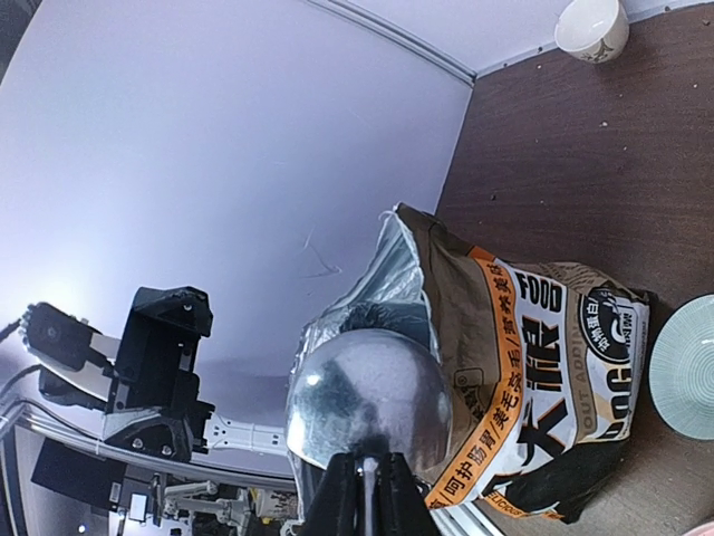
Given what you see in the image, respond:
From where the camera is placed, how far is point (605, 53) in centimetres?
37.0

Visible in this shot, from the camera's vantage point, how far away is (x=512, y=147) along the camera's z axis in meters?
0.571

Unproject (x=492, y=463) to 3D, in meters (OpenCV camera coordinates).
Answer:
(0.073, 0.112, 0.185)

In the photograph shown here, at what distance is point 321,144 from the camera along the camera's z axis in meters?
0.702

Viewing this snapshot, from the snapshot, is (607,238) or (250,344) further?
(250,344)

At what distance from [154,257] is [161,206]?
0.095 metres

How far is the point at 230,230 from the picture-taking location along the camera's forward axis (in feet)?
2.192

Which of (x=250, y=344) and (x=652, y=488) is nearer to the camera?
(x=652, y=488)

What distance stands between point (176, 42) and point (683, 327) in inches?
33.40

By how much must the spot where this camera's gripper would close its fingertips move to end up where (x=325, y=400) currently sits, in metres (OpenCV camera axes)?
(-0.012, -0.016, 0.010)

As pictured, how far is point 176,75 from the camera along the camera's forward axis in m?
0.584

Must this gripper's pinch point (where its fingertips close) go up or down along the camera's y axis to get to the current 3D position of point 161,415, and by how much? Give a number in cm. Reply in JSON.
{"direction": "down", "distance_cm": 2.8}

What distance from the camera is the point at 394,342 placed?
0.369 ft

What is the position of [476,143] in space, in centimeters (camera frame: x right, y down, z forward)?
(21.6, -23.1, 67.1)

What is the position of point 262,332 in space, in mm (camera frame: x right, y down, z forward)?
(-195, 130, 715)

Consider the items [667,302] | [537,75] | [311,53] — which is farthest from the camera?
[311,53]

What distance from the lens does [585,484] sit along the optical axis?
239 millimetres

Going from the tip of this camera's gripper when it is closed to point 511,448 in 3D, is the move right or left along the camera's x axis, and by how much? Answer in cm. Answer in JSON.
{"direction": "right", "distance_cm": 7.9}

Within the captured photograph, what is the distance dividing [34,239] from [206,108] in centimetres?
42.2

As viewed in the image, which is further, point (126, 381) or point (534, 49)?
point (534, 49)

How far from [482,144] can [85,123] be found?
74.5cm

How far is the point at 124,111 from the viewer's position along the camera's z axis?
560 mm

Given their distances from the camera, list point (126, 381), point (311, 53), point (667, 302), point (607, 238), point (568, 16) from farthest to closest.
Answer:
point (311, 53)
point (568, 16)
point (607, 238)
point (667, 302)
point (126, 381)

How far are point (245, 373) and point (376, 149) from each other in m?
0.521

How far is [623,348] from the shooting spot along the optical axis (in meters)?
0.210

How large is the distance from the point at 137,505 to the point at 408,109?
4.486 metres

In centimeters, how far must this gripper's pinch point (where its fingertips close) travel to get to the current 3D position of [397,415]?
1.7
